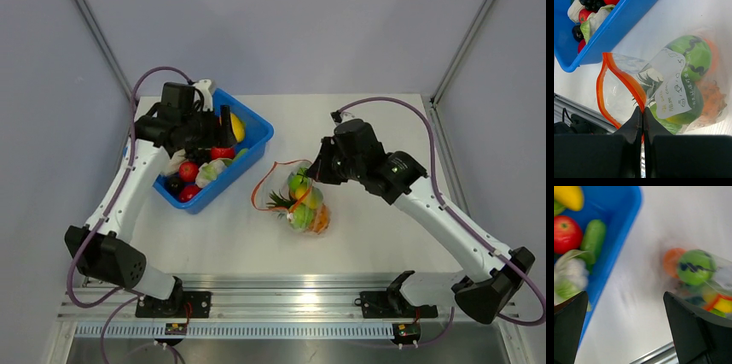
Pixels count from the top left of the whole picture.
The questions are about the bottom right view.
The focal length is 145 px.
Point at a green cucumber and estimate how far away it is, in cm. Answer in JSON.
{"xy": [593, 239], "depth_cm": 32.8}
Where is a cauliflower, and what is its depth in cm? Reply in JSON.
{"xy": [565, 280], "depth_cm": 26.4}
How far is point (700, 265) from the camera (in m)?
0.306
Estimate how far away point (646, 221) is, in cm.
41.3
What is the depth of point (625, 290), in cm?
41.1
